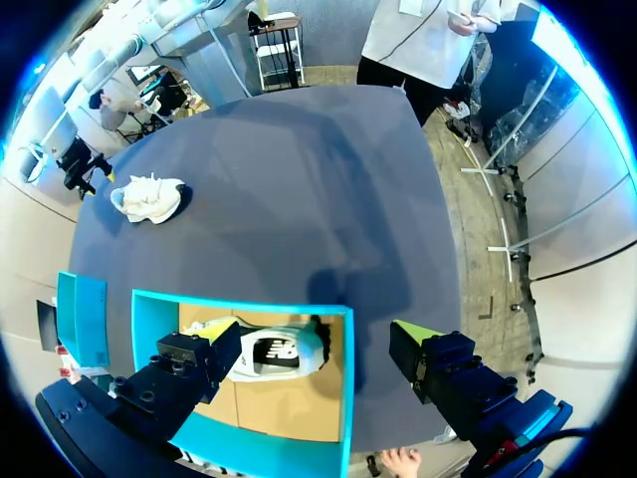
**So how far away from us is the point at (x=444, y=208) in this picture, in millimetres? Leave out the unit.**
395

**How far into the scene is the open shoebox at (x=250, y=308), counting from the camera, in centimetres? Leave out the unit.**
24.0

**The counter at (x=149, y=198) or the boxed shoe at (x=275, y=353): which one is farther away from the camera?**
counter

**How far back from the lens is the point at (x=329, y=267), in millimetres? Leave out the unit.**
386

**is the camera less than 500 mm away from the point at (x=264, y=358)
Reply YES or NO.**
YES.

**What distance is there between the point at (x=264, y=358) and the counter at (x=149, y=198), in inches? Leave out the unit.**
17.9

